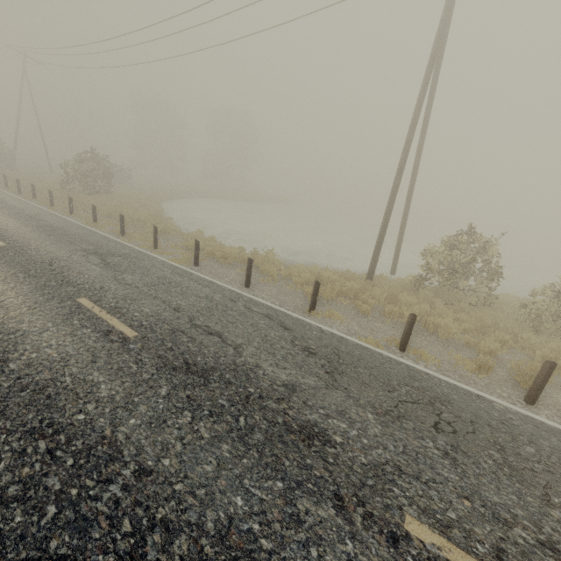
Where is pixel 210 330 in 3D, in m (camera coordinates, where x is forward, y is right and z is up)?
(6.20, -1.54, -1.09)

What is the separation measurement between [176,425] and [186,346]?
1856mm

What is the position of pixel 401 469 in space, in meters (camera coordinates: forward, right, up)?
(3.68, 1.59, -2.48)

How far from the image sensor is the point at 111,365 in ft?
15.4

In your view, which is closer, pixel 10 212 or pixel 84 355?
pixel 84 355

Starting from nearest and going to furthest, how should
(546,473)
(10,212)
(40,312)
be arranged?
(546,473)
(40,312)
(10,212)

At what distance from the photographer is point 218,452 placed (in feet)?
11.6

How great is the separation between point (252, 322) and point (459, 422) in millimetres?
4508

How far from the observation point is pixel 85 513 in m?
2.77

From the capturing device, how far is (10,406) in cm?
375

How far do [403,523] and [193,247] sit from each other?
11.9 meters

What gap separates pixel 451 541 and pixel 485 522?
1.88 feet

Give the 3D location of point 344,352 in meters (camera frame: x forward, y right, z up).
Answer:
(6.23, 1.41, -1.61)

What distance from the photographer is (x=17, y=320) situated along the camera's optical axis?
549 centimetres

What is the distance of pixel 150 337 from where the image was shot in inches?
219

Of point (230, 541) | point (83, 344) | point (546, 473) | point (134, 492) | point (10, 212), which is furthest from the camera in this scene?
point (10, 212)

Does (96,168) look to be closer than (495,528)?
No

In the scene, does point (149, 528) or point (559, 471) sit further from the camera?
point (559, 471)

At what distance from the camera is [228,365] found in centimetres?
512

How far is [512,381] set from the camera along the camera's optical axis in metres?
6.53

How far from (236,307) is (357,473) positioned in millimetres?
4875
